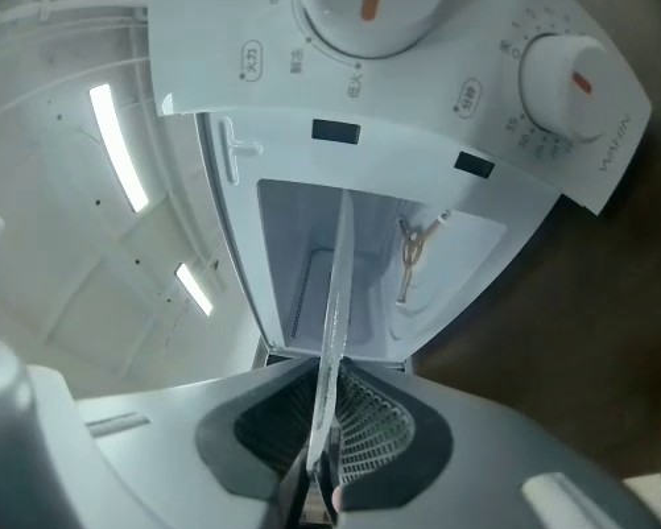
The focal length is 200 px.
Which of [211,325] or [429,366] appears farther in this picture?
[211,325]

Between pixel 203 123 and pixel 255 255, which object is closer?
pixel 203 123

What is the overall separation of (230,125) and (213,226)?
4.559 metres

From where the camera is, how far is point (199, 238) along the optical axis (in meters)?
3.522

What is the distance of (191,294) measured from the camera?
2680mm

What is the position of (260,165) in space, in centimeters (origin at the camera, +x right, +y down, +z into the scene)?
(-4.0, -5.6, 10.4)

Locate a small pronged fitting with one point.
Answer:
(410, 252)

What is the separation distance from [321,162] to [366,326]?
0.324 meters

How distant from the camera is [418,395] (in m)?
0.066

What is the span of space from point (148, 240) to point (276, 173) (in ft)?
11.725

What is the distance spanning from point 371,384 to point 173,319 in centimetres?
438.4

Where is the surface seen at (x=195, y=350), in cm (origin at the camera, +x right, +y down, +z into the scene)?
(-279.8, 177.4, 351.3)

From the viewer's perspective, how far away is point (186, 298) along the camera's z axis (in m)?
3.471

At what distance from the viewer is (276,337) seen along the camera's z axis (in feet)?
0.929

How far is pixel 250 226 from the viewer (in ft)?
0.459

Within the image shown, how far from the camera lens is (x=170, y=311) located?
3.066 meters

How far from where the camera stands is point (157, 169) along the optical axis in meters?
2.185

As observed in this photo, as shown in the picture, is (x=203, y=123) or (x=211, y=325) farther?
(x=211, y=325)
